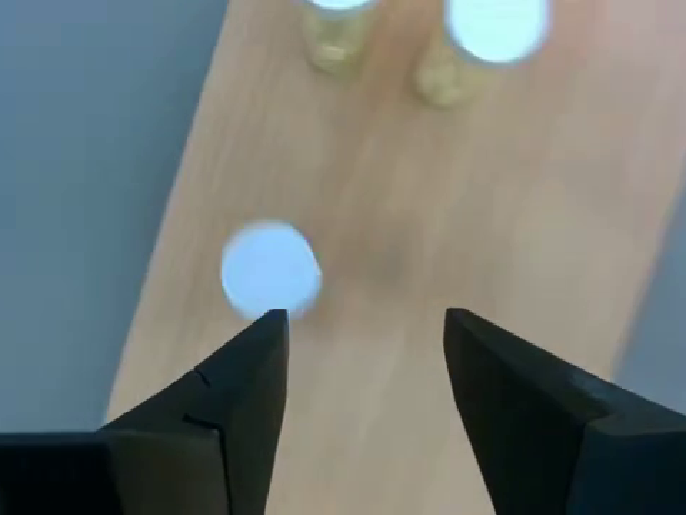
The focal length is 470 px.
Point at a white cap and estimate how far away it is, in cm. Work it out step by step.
Location: (270, 269)
Edge pixels: (220, 272), (317, 266)
Span in pixels = √((317 − 220)² + (272 − 266)²) = 97 px
Actual span ≈ 2.6 cm
Depth = focal length × actual span / span in pixels = 470 × 2.6 / 97 = 12.6 cm
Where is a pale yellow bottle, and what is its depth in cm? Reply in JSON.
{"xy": [493, 33], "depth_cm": 13.2}
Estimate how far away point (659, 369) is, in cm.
23.9
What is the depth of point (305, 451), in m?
0.192
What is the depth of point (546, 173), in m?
0.187
